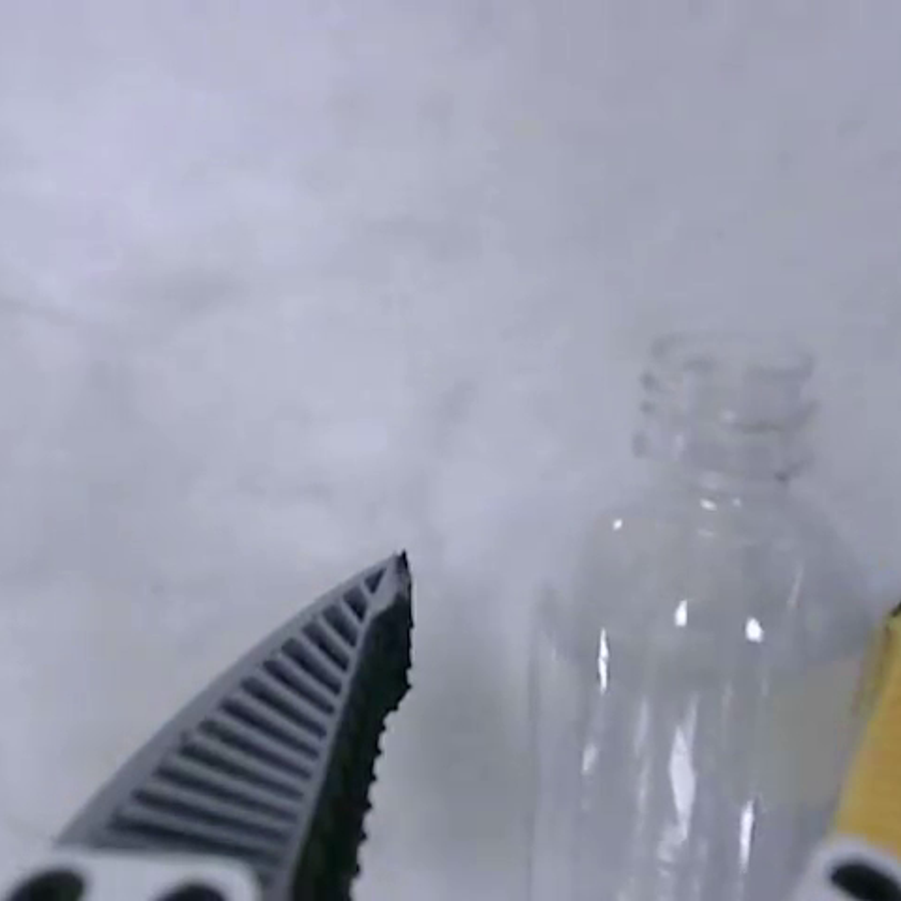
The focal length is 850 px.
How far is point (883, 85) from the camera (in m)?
0.100
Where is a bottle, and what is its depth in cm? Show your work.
Location: (699, 652)
Opposite edges: (534, 618), (870, 618)
Apparent span = 870 − 534 = 336 px
Real span ≈ 4.9 cm
Distance from the camera = focal length × real span ÷ apparent span = 850 × 4.9 ÷ 336 = 12.4 cm
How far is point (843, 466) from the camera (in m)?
0.122
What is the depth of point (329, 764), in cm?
9.0
